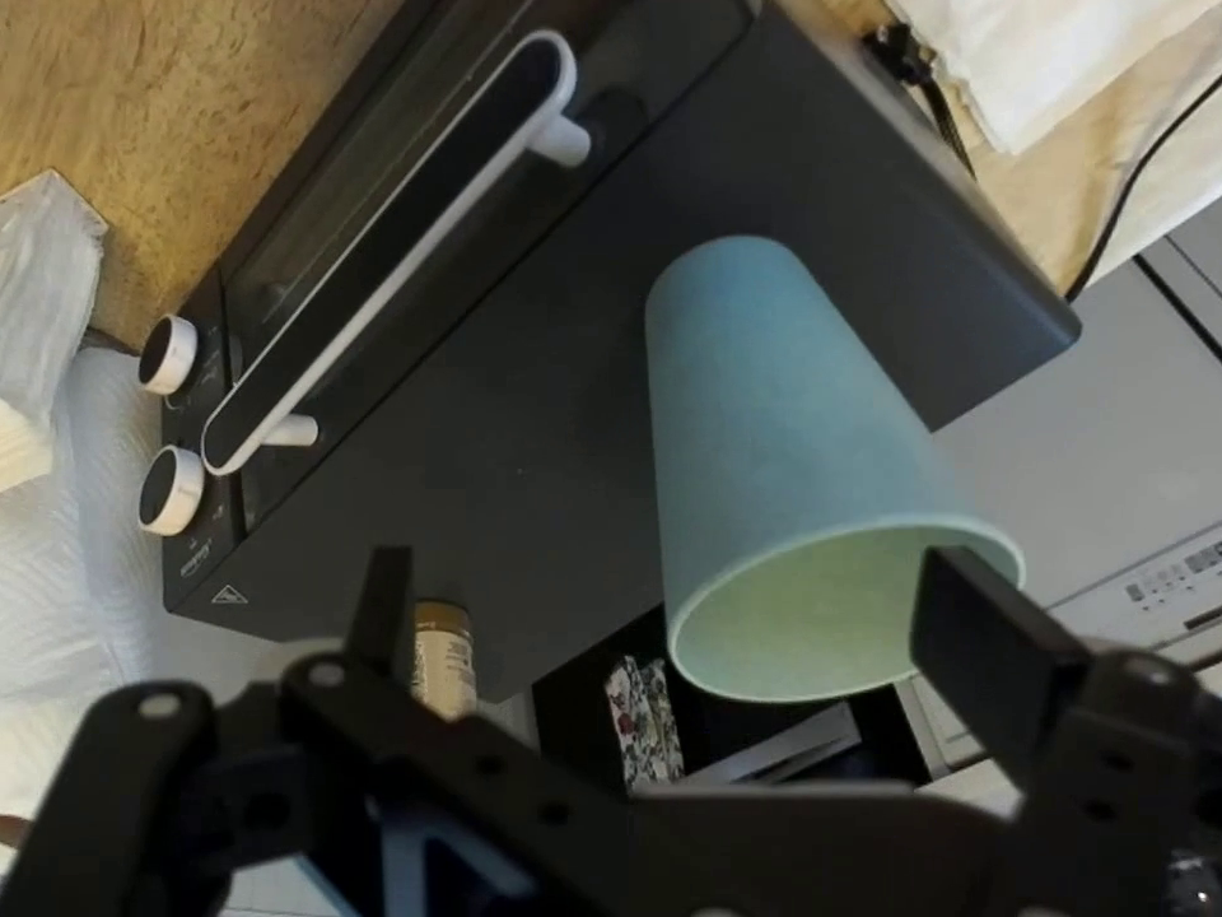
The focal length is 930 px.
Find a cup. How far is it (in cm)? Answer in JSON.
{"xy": [792, 446], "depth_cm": 23.2}
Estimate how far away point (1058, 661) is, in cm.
12.4
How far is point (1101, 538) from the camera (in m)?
1.440
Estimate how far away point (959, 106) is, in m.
0.507
